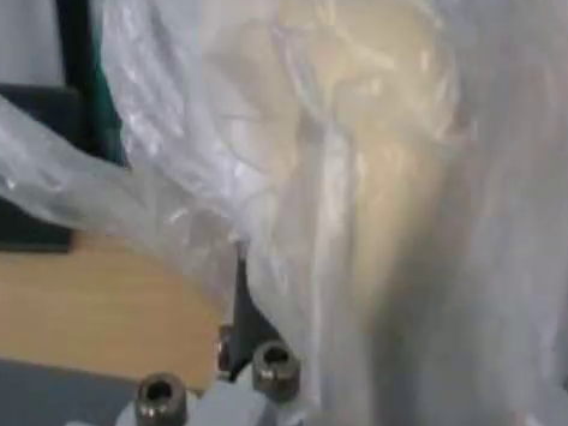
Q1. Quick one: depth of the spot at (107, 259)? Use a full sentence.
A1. The spot at (107, 259) is at a depth of 653 millimetres.

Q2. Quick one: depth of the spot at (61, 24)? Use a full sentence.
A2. The spot at (61, 24) is at a depth of 807 millimetres.

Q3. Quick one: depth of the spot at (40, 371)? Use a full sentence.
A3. The spot at (40, 371) is at a depth of 549 millimetres.

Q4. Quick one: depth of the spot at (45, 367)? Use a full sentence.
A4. The spot at (45, 367) is at a depth of 554 millimetres.

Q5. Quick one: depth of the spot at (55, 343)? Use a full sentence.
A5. The spot at (55, 343) is at a depth of 573 millimetres.

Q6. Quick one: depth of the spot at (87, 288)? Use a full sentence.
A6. The spot at (87, 288) is at a depth of 624 millimetres.

